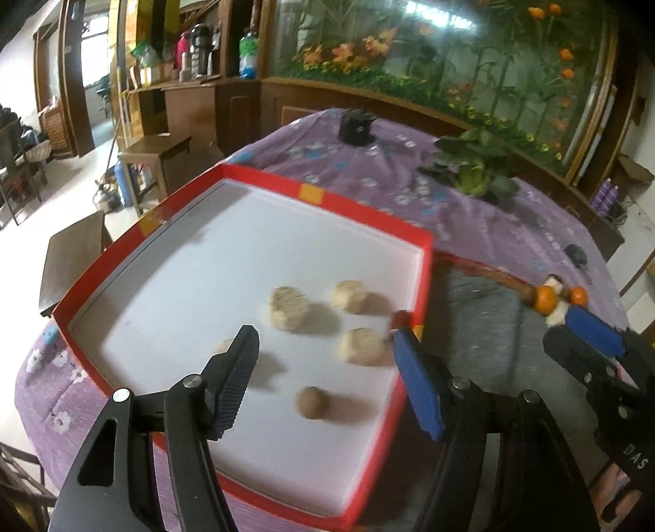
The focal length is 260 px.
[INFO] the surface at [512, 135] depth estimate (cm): 97.7
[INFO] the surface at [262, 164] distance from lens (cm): 34.5
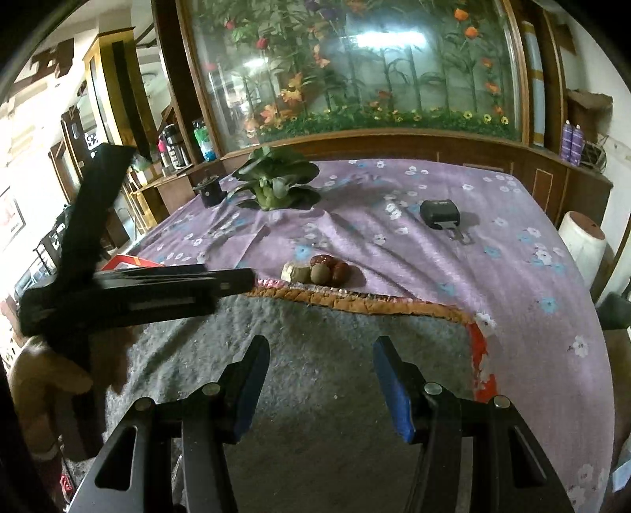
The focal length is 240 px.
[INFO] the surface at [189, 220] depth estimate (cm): 50.9
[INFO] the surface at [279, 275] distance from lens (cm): 27.6
